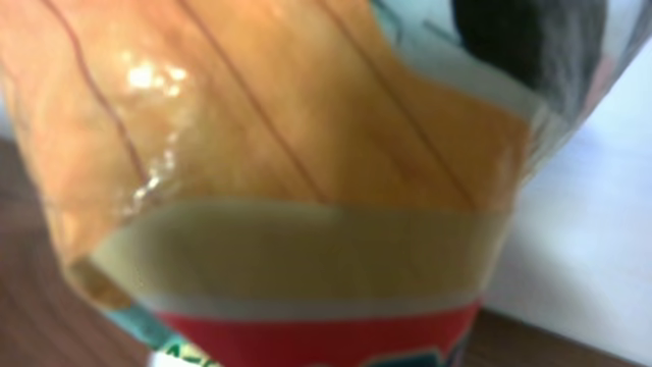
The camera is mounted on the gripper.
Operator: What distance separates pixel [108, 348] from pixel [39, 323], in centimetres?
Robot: Just about 7 centimetres.
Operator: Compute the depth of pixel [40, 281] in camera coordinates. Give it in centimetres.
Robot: Around 30 centimetres.
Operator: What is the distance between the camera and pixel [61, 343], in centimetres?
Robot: Close to 26 centimetres.
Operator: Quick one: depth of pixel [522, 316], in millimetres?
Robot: Its depth is about 256 millimetres.
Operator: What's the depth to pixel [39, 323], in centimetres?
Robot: Its depth is about 27 centimetres.
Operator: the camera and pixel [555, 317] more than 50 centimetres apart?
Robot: No.
